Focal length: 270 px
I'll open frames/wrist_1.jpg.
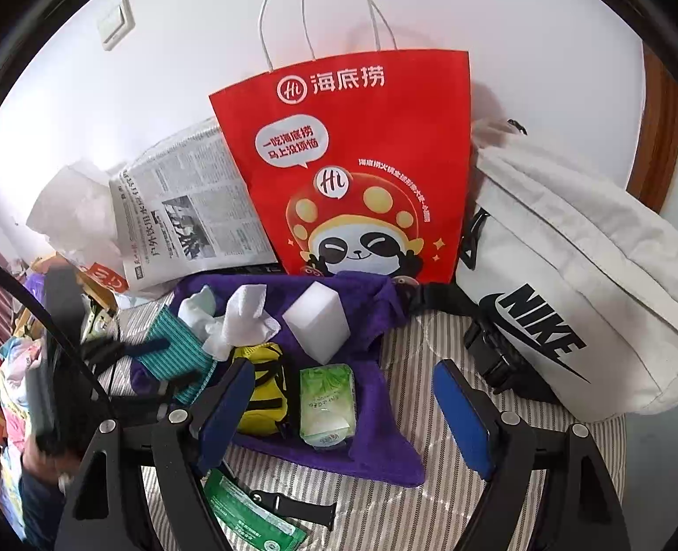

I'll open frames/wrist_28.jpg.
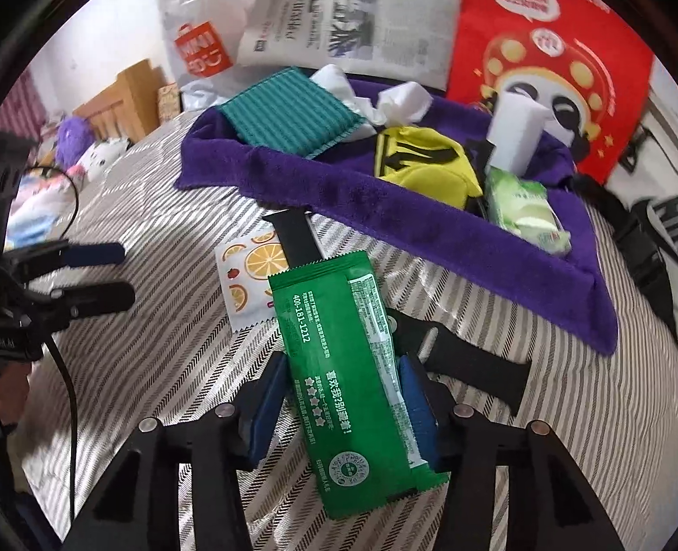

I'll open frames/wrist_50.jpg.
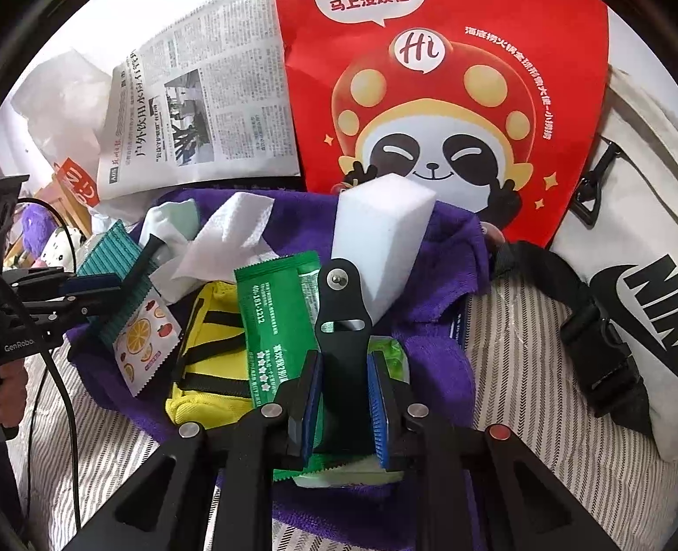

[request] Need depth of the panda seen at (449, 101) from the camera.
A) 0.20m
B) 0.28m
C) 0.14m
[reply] C
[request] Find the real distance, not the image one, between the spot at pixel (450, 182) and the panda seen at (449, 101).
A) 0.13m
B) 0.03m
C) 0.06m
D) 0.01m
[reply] C
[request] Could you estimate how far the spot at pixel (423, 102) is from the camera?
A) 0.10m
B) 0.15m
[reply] B
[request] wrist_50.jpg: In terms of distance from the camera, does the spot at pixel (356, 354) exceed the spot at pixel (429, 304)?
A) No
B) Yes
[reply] A
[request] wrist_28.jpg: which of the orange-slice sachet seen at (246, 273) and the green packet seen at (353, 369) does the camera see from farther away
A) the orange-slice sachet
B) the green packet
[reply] A
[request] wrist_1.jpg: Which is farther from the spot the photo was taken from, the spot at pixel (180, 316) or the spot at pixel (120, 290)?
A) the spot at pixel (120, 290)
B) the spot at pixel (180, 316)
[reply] A
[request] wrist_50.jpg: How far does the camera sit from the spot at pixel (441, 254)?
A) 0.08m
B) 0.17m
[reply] B
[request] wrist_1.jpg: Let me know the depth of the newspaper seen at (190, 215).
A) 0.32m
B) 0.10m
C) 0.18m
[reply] A
